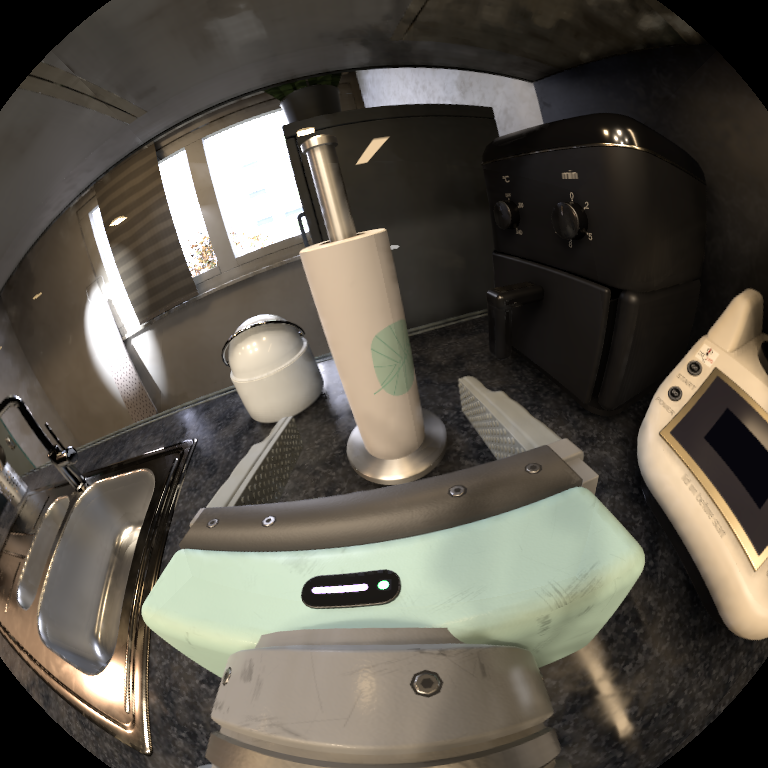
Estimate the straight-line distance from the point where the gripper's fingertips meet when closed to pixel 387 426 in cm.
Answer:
9.7

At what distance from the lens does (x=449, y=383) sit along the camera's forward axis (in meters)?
0.424

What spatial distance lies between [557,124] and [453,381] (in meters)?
0.381

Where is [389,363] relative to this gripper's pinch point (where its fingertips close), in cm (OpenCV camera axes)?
(0.9, -3.8, 5.9)

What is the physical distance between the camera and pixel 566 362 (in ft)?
1.003

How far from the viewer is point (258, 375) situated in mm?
388

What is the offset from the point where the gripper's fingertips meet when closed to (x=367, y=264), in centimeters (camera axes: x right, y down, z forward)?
(-0.8, -10.8, 1.1)

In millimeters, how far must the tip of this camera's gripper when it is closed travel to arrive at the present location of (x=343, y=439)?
202

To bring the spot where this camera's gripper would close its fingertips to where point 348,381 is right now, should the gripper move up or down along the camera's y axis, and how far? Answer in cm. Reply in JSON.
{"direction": "up", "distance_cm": 2.2}

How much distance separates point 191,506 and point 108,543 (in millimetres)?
453

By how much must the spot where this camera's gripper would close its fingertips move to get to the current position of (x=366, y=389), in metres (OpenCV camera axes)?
(-0.012, -0.015, 0.070)

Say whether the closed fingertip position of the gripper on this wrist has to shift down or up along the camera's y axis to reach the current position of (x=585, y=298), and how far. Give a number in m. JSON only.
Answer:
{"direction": "up", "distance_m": 0.111}

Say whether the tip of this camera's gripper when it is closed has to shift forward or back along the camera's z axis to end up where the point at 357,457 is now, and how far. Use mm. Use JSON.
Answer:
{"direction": "forward", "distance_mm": 138}

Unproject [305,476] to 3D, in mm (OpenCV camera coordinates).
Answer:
(-97, 114, 330)

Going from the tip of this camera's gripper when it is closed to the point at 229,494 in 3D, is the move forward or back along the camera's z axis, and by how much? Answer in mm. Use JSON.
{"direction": "back", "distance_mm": 85}

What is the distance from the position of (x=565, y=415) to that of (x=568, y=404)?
2.4 centimetres

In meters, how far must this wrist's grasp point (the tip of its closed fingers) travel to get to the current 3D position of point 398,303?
0.101

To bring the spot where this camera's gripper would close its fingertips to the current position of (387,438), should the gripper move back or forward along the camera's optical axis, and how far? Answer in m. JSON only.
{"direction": "forward", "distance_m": 0.104}

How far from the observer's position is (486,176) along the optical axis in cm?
31.9

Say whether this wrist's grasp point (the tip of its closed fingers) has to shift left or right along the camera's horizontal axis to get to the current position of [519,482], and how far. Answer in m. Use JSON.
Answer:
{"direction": "right", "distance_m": 0.037}
